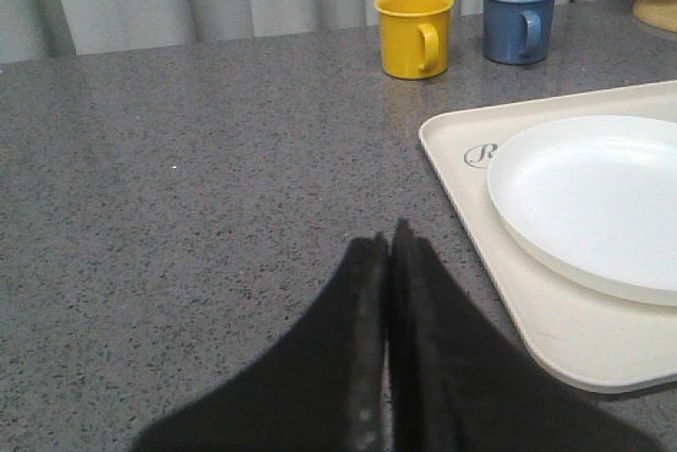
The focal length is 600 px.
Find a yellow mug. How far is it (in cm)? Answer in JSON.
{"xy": [414, 17], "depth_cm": 55.0}
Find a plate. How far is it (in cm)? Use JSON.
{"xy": [651, 211], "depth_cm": 38.3}
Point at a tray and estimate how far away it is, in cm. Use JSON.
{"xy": [605, 343], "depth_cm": 29.5}
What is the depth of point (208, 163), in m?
0.463
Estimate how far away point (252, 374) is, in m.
0.068
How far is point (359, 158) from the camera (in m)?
0.460
